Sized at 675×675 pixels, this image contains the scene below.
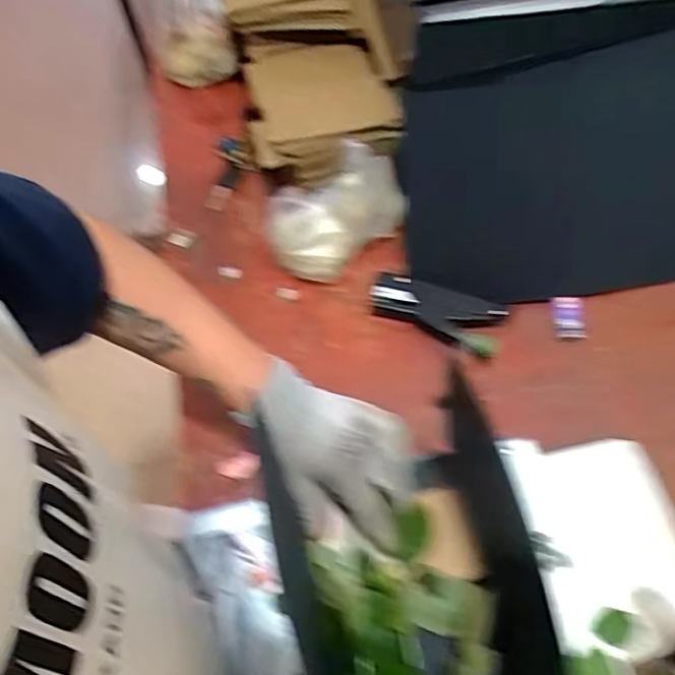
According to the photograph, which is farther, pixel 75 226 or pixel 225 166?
pixel 225 166

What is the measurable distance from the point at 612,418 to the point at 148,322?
18.38 inches

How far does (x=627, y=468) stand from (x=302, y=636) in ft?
1.092

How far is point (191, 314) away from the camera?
444 millimetres

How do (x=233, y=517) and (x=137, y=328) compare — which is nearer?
(x=137, y=328)

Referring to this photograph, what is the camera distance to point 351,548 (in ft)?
1.613

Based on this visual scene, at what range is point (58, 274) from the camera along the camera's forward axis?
358 millimetres

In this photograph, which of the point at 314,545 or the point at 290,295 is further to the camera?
the point at 290,295

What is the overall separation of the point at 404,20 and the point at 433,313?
0.319 meters

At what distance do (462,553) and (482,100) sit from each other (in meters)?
0.484

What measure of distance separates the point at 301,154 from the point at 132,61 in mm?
1184

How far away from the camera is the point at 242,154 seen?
2.565ft

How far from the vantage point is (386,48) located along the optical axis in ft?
2.365

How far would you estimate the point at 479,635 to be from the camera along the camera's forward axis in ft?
1.572

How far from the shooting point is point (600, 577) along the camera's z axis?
50.2 centimetres

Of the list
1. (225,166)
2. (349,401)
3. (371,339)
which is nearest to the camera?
(349,401)

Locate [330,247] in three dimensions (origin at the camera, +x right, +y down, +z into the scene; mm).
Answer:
(-7, -99, 651)

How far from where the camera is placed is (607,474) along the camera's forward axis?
0.555 metres

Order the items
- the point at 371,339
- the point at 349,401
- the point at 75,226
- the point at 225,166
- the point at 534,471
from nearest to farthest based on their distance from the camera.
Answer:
1. the point at 75,226
2. the point at 349,401
3. the point at 534,471
4. the point at 371,339
5. the point at 225,166

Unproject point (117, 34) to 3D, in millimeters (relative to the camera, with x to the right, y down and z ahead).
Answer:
(-573, -790, 1546)

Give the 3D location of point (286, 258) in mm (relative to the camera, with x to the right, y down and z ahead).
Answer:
(-59, -90, 679)

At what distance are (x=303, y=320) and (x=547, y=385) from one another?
0.907 ft

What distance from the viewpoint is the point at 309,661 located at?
49.6 cm
